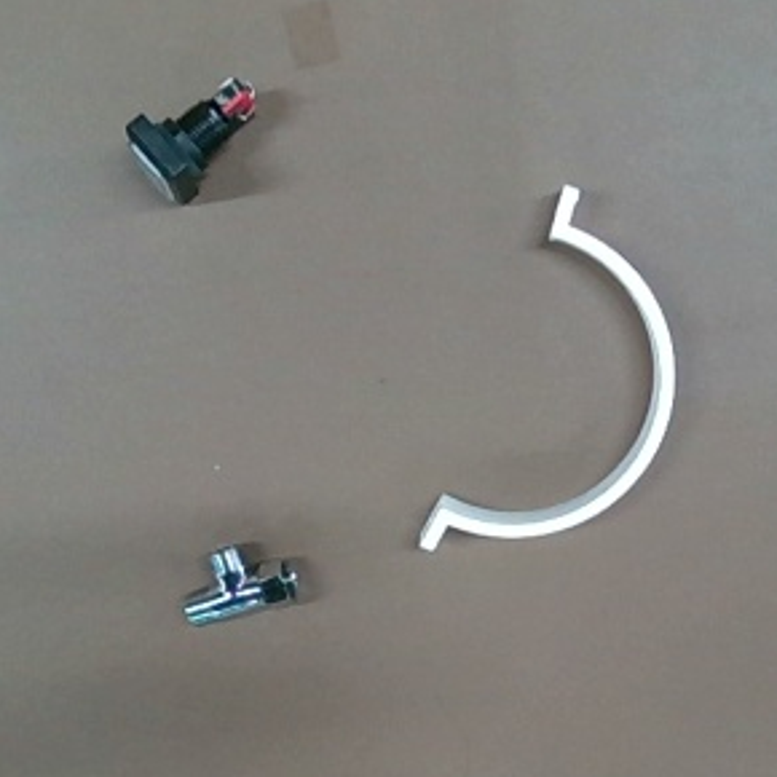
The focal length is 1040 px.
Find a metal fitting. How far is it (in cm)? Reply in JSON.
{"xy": [245, 590], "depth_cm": 54.5}
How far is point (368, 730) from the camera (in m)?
0.57
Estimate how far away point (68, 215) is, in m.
0.53
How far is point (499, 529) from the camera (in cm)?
53.8
